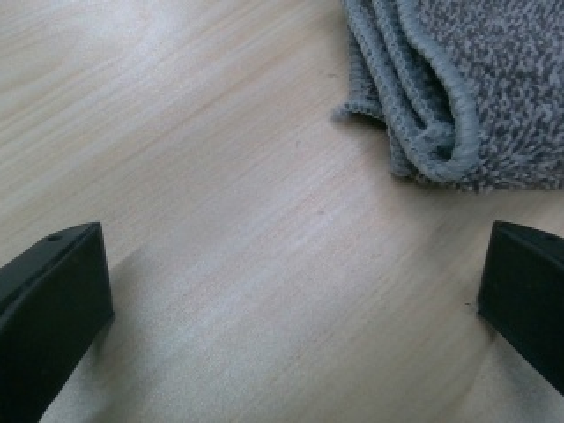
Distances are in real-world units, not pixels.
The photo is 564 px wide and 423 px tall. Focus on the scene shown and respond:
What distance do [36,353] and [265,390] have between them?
0.051 m

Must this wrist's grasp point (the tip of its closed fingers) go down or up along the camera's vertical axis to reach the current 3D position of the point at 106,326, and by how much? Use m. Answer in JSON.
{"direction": "down", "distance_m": 0.022}

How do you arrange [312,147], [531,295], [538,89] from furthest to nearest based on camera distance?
[312,147] → [538,89] → [531,295]

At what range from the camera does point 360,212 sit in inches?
4.38

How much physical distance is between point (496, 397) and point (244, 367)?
60 millimetres

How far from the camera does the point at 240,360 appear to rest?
0.092 m

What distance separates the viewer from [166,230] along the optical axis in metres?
0.104

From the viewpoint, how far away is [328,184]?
0.376ft

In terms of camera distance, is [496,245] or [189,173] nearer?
[496,245]

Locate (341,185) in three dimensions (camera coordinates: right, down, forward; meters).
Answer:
(0.017, -0.008, 0.115)

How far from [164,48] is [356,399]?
0.128 meters

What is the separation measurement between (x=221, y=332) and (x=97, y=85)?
3.65 inches

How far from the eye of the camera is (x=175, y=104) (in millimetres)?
124

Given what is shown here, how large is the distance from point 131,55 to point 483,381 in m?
0.146

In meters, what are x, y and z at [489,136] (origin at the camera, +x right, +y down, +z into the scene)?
(0.050, -0.018, 0.096)

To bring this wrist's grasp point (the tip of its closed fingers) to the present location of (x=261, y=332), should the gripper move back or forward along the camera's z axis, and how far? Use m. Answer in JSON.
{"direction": "back", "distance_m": 0.018}

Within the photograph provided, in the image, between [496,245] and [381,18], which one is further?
[381,18]

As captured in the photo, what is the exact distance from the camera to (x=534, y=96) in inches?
3.88

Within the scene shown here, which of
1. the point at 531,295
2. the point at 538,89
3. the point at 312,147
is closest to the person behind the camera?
the point at 531,295

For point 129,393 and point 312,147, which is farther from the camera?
point 312,147

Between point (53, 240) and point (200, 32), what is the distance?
10.1 cm

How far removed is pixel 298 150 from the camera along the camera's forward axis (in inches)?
4.69

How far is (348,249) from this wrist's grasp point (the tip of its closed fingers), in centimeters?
1.7

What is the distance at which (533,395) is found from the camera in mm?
94

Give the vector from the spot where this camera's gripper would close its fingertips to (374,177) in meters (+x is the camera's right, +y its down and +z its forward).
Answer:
(0.025, -0.017, 0.004)

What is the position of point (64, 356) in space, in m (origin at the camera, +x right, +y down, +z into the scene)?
(-0.039, 0.026, 0.065)

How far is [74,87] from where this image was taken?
0.124 meters
